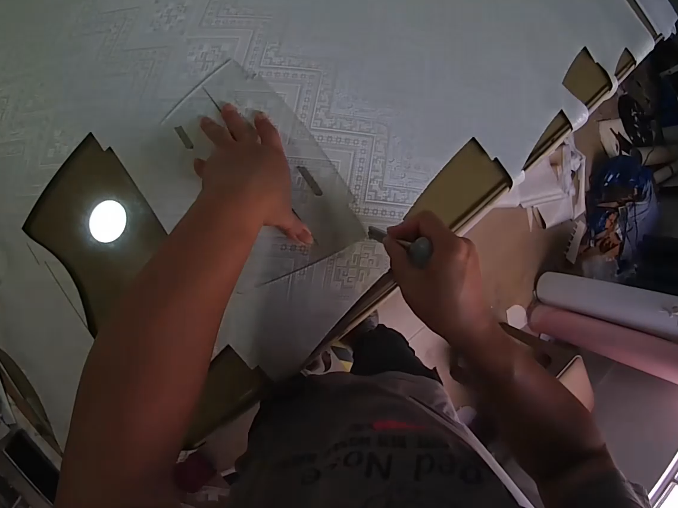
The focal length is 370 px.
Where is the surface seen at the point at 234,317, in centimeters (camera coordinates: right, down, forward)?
(-11.9, 7.2, 40.0)

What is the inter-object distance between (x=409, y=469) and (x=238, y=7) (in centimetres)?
58.8

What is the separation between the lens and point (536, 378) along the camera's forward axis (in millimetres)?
295

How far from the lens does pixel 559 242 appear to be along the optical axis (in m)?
1.542

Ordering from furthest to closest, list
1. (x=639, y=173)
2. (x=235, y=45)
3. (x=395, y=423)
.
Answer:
(x=639, y=173), (x=235, y=45), (x=395, y=423)

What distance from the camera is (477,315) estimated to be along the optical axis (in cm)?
31.0

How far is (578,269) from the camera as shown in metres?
1.482

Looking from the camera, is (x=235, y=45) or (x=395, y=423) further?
(x=235, y=45)

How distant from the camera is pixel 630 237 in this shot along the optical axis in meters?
1.458

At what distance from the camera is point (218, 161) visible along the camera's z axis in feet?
1.075

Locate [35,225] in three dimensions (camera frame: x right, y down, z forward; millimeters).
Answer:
(-400, -45, 358)

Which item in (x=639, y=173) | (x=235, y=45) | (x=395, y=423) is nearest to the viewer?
(x=395, y=423)

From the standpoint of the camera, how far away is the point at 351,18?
438mm

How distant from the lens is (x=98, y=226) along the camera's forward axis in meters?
1.574

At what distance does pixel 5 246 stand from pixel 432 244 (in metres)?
0.543

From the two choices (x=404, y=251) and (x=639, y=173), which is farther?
(x=639, y=173)

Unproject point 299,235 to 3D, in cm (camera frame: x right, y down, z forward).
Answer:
(-4.3, -2.0, 40.1)

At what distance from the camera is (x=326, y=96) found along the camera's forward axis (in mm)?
426

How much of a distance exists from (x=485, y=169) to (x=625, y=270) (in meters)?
1.696

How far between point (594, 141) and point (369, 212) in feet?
6.527

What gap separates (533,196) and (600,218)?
51.1 cm

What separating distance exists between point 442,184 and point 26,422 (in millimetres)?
671
